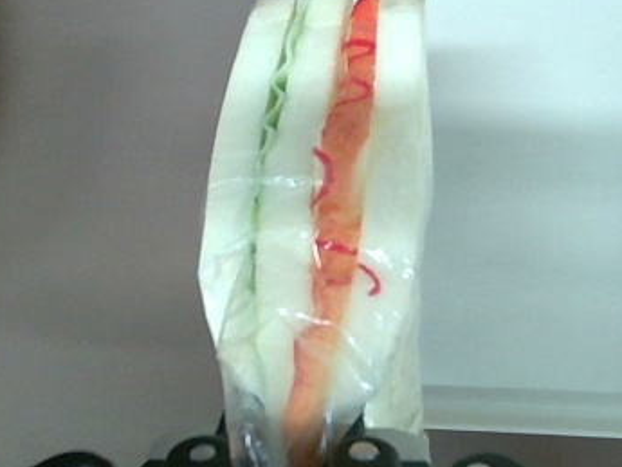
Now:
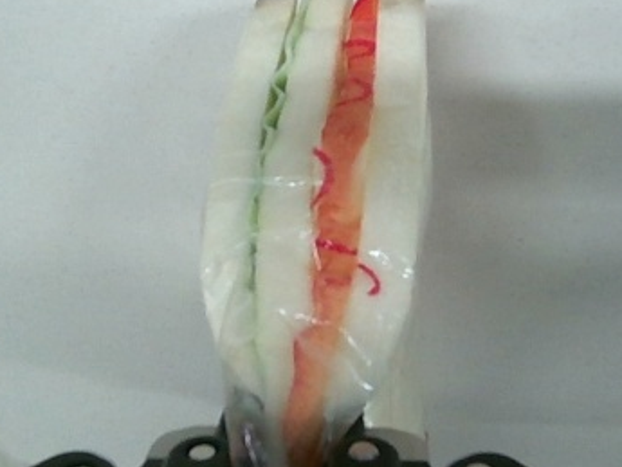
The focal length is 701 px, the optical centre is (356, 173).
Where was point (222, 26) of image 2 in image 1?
[562, 21]
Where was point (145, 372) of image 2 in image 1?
[460, 301]
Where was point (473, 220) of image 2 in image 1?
out of view
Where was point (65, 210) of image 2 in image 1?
hidden
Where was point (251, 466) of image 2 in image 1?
on the gripper
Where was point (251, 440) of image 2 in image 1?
on the gripper
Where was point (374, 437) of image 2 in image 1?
on the gripper
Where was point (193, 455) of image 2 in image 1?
on the gripper
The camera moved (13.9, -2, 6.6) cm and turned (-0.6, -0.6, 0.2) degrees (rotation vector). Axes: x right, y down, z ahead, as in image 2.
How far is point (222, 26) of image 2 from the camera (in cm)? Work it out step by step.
Match in image 1: (562, 21)
Lens distortion: small
Corrected for the turn = (562, 21) rotated by (0.6, 0.6, -0.2) degrees = (570, 12)
Disparity in x = 570 - 222 = 348 px
Pixels from centre = 570 - 356 = 214 px
Depth = (focal length · move right - pixels from centre · move ahead) / disparity = (701 · 13.9 - 214 · 6.6) / 348 = (9743.9 - 1412.4) / 348 = 8331.5 / 348 = 23.9 cm
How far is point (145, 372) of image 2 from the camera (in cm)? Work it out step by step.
Match in image 1: (460, 301)
Lens distortion: small
Corrected for the turn = (460, 301) rotated by (0.6, 0.6, -0.2) degrees = (468, 293)
Disparity in x = 468 - 145 = 323 px
Pixels from centre = 468 - 356 = 112 px
Depth = (focal length · move right - pixels from centre · move ahead) / disparity = (701 · 13.9 - 112 · 6.6) / 323 = (9743.9 - 739.2) / 323 = 9004.7 / 323 = 27.9 cm
